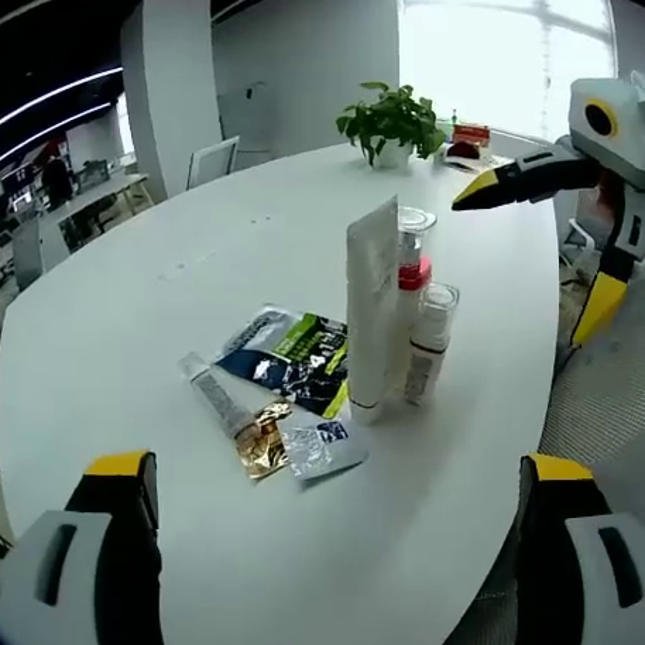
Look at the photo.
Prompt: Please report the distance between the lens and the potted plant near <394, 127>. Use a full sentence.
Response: From where the picture was taken, the potted plant near <394, 127> is about 81.6 cm away.

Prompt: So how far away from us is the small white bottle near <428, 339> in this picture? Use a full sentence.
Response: The distance between the lens and the small white bottle near <428, 339> is 20.7 cm.

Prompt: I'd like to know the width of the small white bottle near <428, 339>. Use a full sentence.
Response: In reality, the small white bottle near <428, 339> is 2.7 cm wide.

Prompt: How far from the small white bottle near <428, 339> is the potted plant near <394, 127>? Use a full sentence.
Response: The potted plant near <394, 127> and the small white bottle near <428, 339> are 90.5 cm apart.

